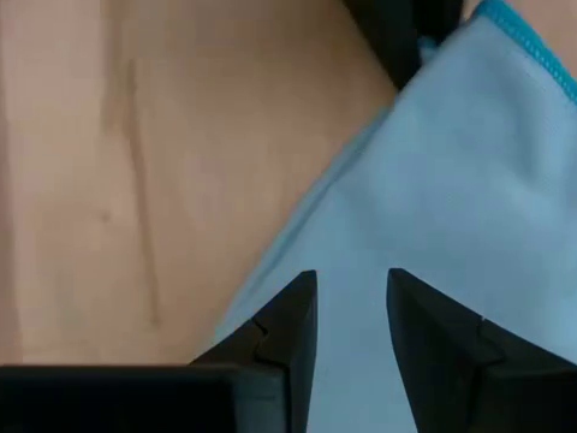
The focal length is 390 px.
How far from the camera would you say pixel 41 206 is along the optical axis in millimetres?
147

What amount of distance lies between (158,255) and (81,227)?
0.030 metres

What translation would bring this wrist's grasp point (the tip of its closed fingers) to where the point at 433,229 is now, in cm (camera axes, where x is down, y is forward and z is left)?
(-1.4, 3.5, -3.7)

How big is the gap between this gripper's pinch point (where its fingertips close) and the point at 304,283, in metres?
0.019

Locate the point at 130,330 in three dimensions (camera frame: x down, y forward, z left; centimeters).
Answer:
(4.1, 14.2, 5.6)

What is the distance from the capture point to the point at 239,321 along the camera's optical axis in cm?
14.2

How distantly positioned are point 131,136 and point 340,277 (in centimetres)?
9.5

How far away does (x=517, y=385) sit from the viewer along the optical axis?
0.047 m

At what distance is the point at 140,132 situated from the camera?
0.495 ft

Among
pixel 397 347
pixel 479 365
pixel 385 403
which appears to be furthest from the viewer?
pixel 385 403

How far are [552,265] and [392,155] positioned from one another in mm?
73

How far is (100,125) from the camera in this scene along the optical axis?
0.496 feet

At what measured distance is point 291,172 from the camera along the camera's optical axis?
149mm

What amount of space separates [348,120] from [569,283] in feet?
0.343

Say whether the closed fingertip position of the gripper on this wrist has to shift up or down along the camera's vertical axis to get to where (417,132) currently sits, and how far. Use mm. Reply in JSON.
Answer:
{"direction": "up", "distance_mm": 51}

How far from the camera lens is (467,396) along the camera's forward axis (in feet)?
0.195

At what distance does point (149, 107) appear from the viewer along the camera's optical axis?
0.152 meters

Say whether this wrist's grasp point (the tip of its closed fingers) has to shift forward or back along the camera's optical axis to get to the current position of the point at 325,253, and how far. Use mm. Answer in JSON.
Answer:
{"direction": "forward", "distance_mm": 34}

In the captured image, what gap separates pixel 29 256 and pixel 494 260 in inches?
6.73

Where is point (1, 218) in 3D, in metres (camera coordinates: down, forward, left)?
(0.001, 0.147, 0.104)

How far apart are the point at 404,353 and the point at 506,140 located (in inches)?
4.05

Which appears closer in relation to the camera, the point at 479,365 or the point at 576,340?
the point at 479,365

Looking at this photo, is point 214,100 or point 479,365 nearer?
point 479,365

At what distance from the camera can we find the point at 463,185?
0.144 metres

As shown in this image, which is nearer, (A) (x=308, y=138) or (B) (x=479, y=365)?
(B) (x=479, y=365)

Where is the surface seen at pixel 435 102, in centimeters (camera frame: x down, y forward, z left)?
(-4.4, 14.7, -5.7)

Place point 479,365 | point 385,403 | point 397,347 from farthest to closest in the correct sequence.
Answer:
point 385,403 > point 397,347 > point 479,365
